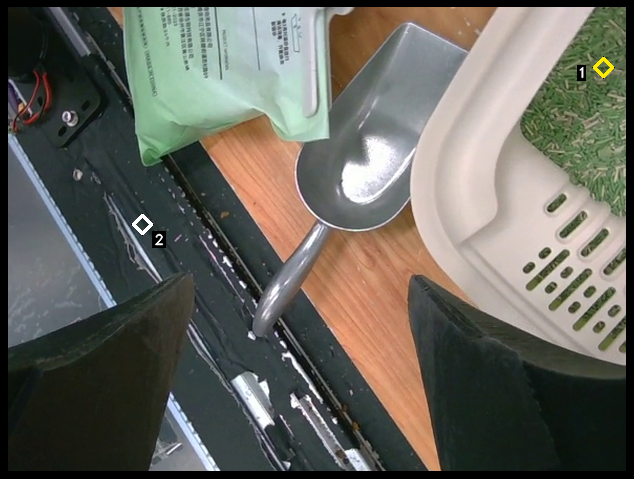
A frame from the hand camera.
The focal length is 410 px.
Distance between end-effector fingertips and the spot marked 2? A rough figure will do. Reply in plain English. Right now, the spot marked 2 is 260 millimeters from the gripper tips.
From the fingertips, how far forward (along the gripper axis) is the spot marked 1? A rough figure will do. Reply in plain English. Moving straight along its axis, the tool tip reaches the level of the spot marked 1 after 152 millimeters.
